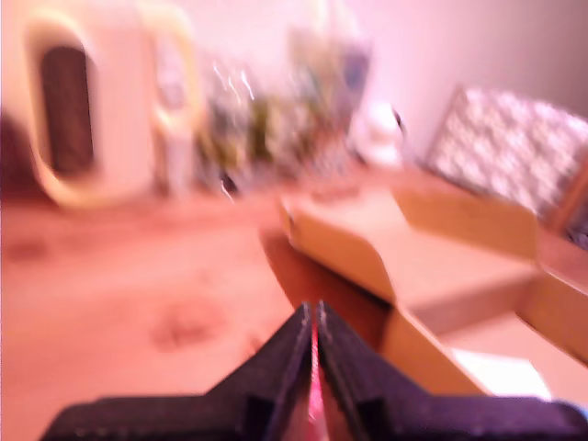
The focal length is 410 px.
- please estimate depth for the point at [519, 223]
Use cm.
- approximately 46.0cm
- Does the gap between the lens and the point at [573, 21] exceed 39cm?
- yep
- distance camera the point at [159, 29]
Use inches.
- approximately 20.5in
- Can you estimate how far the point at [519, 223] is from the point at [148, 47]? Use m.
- approximately 0.481m
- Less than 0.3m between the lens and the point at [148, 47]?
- nope
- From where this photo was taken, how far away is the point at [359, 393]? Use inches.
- approximately 3.0in
